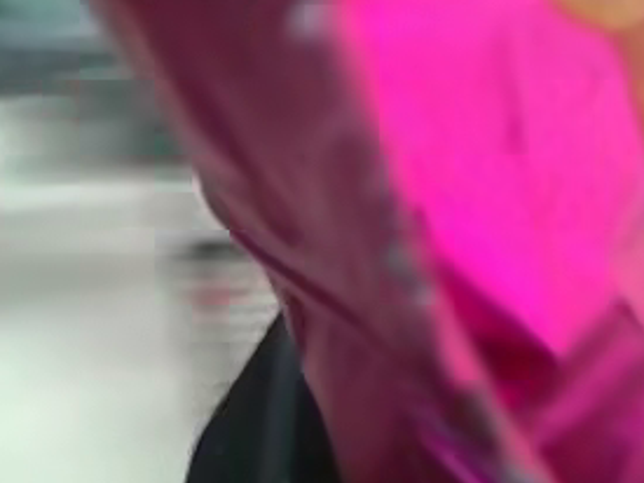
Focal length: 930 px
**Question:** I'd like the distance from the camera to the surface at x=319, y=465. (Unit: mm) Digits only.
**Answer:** 66

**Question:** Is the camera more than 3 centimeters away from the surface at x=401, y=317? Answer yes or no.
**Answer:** Yes

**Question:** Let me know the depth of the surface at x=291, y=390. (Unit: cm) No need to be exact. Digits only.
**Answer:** 7

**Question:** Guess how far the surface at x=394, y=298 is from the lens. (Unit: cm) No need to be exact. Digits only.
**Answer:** 6

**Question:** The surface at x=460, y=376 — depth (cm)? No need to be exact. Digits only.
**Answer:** 6

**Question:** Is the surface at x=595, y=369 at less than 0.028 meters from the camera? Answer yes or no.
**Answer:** No

